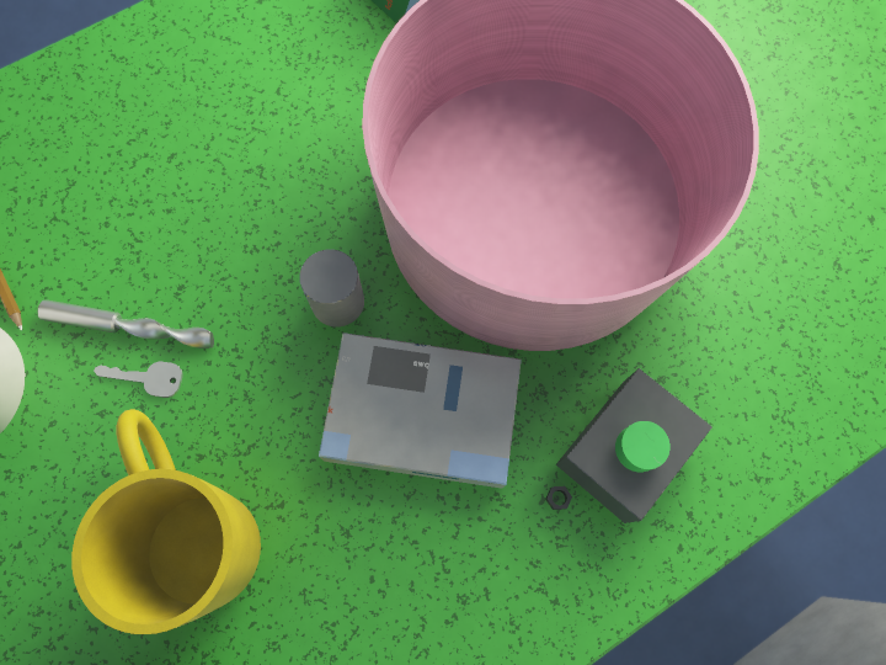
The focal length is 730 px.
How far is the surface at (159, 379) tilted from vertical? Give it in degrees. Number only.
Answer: 90
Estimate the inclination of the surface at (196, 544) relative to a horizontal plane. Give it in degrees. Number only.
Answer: 0
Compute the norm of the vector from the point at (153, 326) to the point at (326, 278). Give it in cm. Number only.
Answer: 11.6
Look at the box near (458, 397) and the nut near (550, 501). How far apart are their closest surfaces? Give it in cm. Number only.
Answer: 2.6
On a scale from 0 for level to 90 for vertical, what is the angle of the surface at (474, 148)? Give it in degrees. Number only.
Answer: 0
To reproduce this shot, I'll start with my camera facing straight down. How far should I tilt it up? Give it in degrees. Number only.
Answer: 17
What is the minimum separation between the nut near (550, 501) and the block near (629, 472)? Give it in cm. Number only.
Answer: 0.7
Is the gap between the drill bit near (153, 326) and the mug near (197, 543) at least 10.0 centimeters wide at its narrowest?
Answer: no
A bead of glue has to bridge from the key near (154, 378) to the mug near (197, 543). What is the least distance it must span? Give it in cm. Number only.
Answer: 3.2
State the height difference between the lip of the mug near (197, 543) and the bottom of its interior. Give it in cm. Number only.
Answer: 7.7
